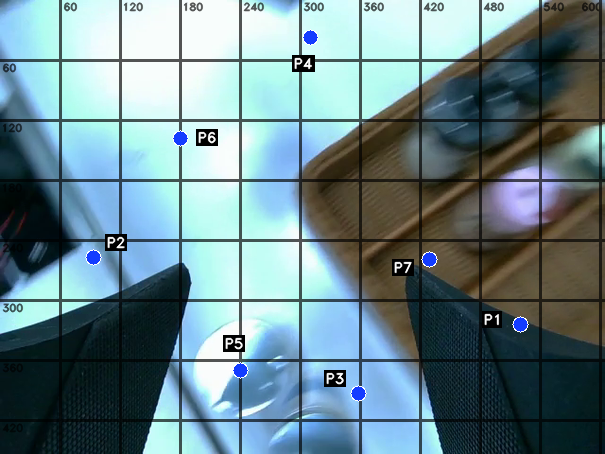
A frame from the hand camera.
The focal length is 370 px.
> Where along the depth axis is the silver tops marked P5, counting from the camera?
roughly 229 mm
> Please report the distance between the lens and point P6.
roughly 421 mm
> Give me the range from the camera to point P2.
roughly 393 mm
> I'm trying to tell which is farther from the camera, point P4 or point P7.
point P4
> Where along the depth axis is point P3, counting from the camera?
roughly 368 mm
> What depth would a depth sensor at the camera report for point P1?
roughly 87 mm
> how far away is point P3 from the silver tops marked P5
roughly 184 mm
